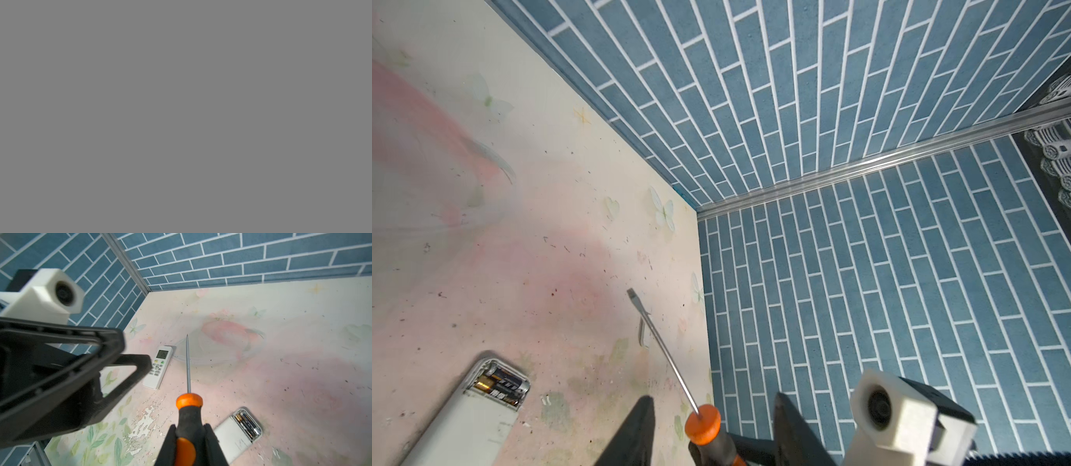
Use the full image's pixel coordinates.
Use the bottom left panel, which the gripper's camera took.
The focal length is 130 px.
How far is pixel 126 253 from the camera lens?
61.2 cm

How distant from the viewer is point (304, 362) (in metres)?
0.27

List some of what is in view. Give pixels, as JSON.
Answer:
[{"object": "screwdriver", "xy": [188, 402]}]

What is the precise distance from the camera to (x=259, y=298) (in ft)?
1.31

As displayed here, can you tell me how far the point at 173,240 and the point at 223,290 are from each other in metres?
0.24

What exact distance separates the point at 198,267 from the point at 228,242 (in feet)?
0.45

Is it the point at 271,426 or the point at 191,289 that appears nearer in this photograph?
the point at 271,426

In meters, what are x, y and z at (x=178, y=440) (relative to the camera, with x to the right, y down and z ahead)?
(-0.004, 0.044, 0.067)

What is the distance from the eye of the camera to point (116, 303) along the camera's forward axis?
2.064ft

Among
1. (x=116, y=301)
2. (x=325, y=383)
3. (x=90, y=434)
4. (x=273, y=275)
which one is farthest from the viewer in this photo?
(x=116, y=301)

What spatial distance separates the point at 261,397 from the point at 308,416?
2.92 inches

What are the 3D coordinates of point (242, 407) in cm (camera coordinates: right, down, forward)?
(11.9, 11.5, 27.2)

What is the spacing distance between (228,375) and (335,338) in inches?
8.96

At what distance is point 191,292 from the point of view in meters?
0.55

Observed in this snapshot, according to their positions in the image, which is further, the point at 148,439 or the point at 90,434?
the point at 90,434

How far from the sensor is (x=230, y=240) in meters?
0.40

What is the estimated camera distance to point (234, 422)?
251mm

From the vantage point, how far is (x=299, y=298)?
348 mm
